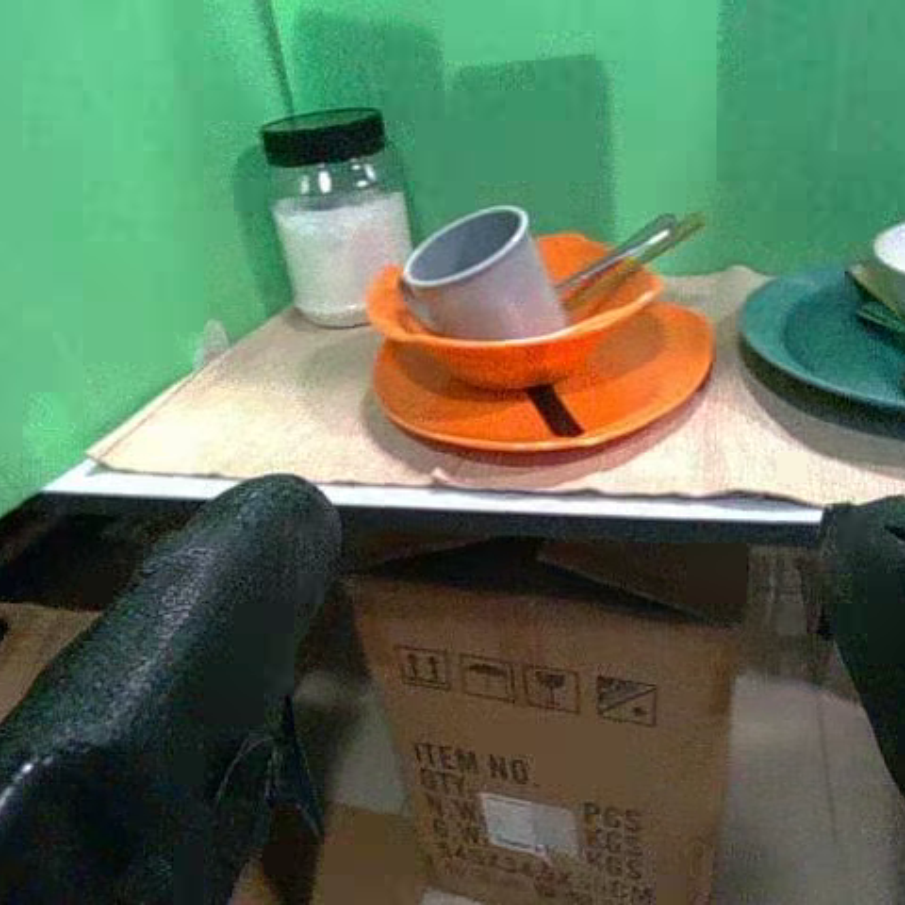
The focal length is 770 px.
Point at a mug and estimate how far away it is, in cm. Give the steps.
Position in the image: (477, 283)
Endpoints: (413, 312), (542, 261)
Size in pixels = sqrt((542 - 413)^2 + (312 - 261)^2) = 139 px
Real size ≈ 8.1 cm
Distance = focal length * real size / size in pixels = 770 * 8.1 / 139 = 44.9 cm
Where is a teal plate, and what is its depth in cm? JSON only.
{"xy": [800, 325], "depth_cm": 49.6}
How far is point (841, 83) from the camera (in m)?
0.539
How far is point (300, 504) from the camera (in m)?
0.088
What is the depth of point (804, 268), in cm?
60.6
